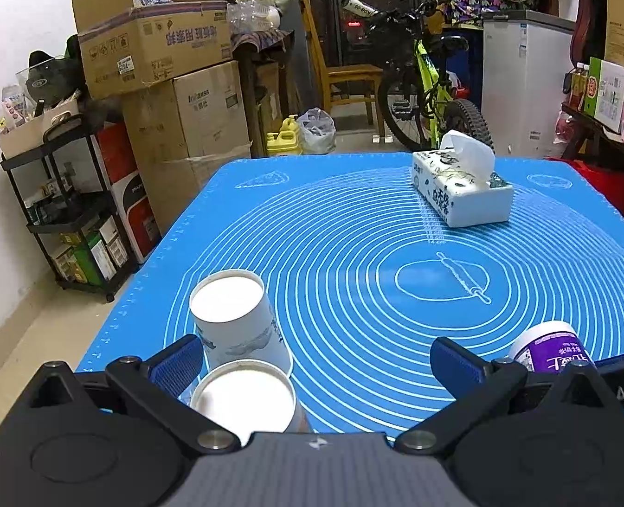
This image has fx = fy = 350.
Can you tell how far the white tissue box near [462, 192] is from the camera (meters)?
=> 0.363 m
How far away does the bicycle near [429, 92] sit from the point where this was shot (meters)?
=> 1.080 m
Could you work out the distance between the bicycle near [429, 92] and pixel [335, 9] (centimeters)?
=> 201.9 cm
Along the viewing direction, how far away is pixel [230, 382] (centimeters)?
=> 15.8 cm
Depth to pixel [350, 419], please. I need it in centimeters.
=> 21.9 cm
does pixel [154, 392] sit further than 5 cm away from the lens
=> yes
